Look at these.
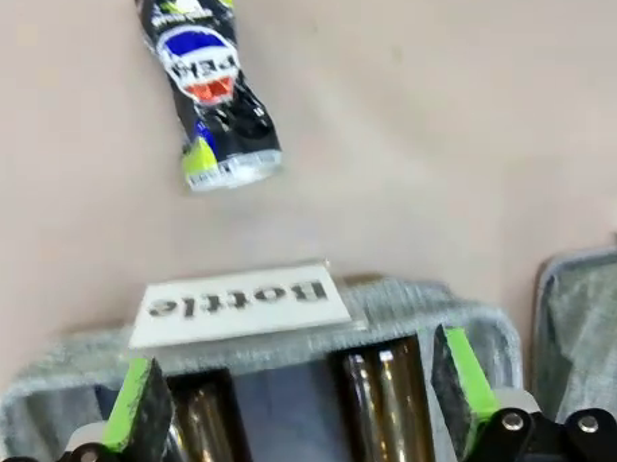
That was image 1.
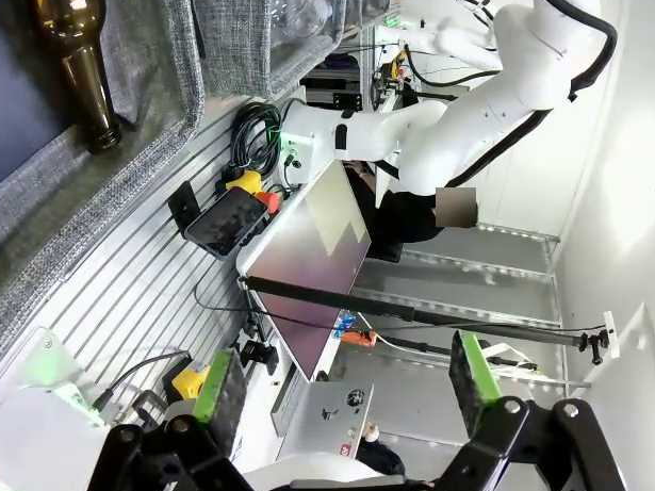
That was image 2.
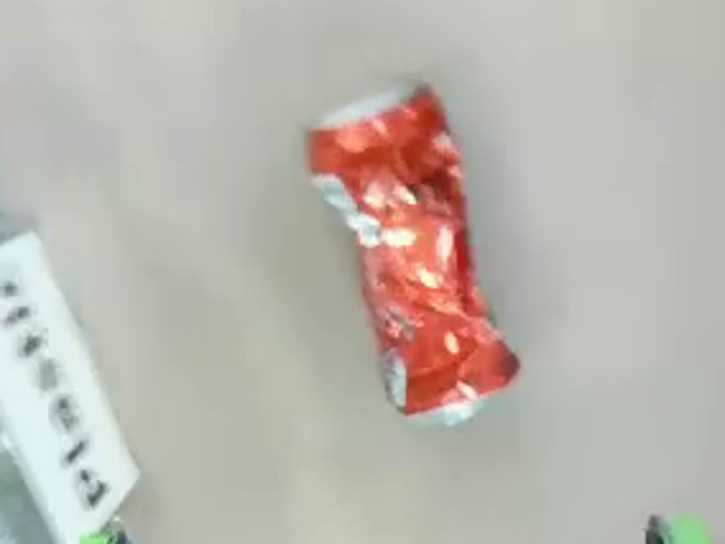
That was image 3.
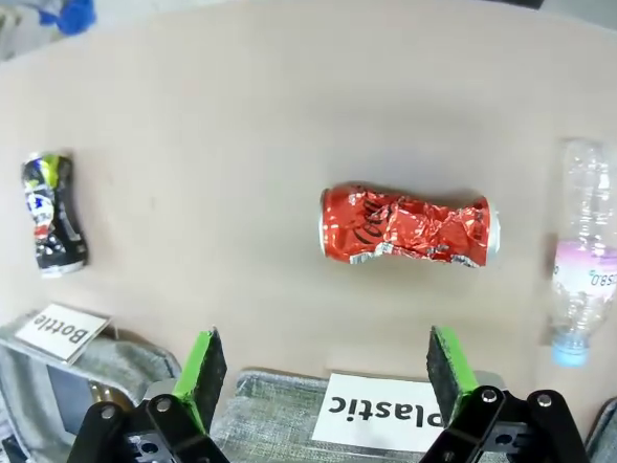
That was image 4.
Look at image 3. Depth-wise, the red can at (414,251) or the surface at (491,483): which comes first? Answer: red can at (414,251)
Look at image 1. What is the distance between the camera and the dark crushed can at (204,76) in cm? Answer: 25.3
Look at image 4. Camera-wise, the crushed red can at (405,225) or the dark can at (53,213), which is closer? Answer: crushed red can
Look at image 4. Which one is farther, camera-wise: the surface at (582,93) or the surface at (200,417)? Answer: surface at (582,93)
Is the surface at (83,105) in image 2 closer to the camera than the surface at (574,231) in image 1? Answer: Yes
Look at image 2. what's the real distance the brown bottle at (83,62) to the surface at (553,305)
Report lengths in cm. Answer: 391.7
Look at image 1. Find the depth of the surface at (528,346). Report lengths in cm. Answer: 33.9
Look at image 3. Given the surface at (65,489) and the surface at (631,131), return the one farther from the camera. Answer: surface at (631,131)
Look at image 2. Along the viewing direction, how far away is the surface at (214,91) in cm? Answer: 31.4
